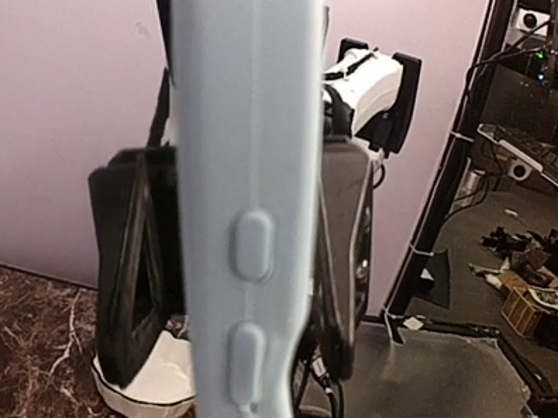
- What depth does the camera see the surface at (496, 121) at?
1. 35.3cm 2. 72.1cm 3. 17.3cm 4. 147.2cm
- 2
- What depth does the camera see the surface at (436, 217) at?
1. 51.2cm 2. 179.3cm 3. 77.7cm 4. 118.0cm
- 3
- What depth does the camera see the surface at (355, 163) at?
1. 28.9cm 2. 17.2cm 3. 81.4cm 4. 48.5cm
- 2
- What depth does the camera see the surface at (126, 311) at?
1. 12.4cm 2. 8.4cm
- 1
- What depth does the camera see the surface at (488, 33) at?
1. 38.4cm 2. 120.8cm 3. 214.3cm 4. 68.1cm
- 4
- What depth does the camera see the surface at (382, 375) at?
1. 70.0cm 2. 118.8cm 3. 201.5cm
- 1
